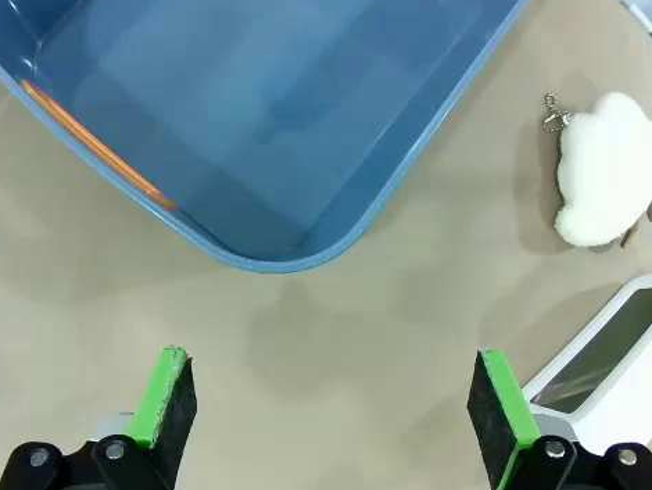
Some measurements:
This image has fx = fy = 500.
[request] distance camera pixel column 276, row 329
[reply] 252 mm
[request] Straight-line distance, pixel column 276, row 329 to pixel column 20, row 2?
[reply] 216 mm
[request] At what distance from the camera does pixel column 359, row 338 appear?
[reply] 259 mm
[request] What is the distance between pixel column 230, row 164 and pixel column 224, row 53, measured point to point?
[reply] 63 mm
